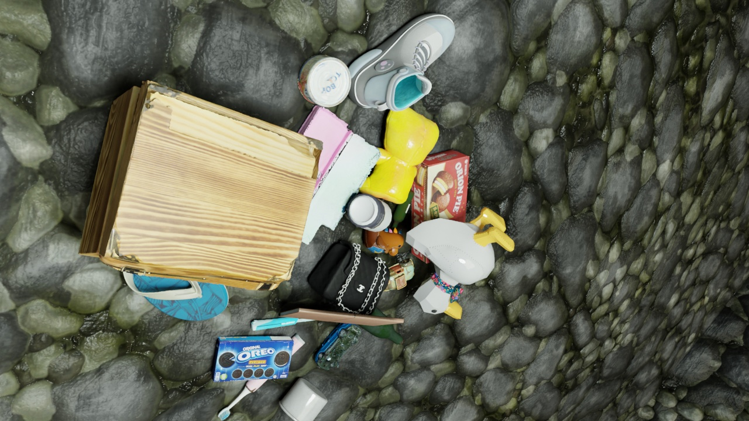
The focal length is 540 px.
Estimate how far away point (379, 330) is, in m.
1.204
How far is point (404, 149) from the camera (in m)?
1.017
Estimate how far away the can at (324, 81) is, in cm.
93.2
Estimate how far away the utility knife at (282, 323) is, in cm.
109.5
